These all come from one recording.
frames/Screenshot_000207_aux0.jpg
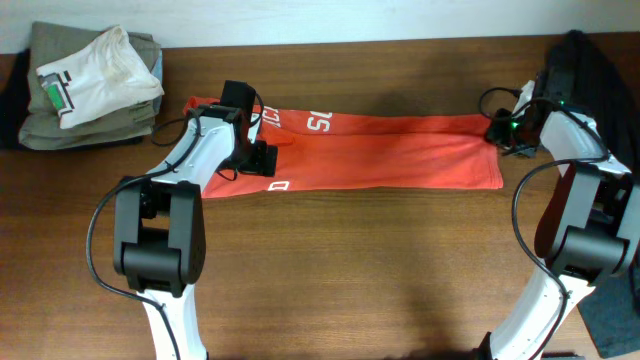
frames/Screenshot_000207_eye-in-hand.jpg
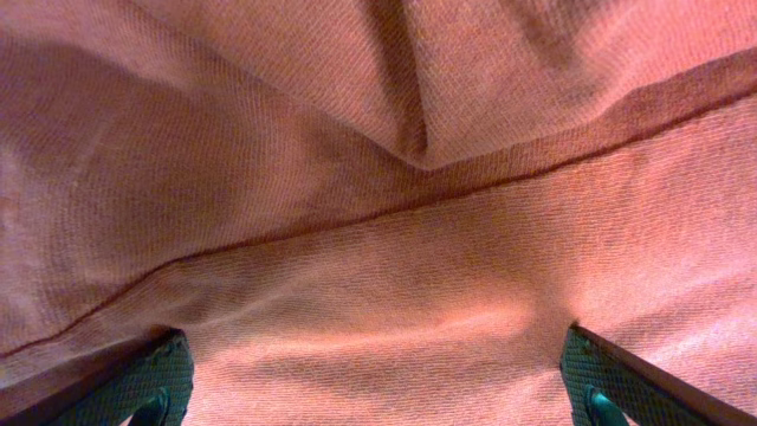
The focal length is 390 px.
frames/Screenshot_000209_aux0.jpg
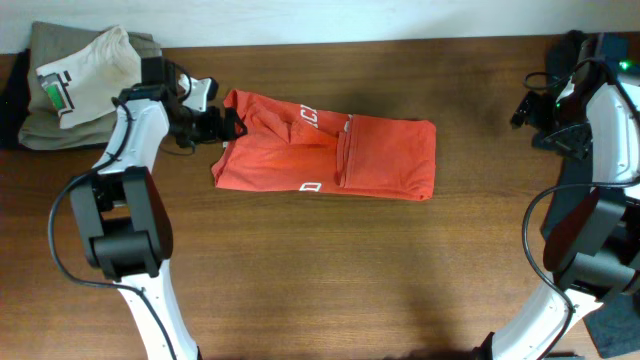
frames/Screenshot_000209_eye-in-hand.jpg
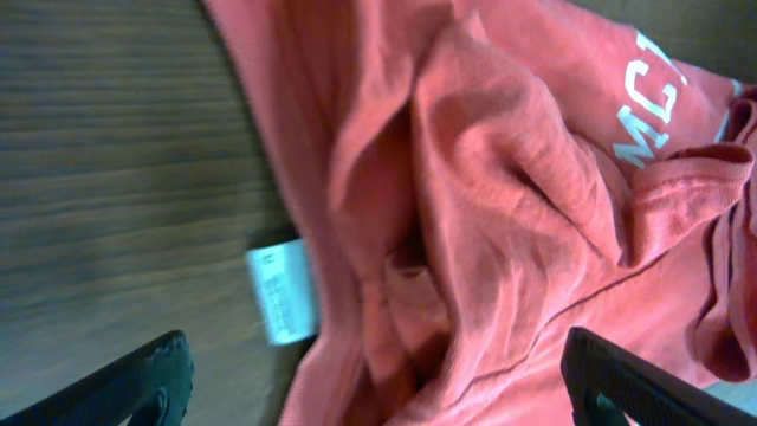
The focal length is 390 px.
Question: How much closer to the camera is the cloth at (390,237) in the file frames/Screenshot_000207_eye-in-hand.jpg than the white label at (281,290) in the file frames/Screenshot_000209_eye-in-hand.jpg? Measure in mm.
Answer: 42 mm

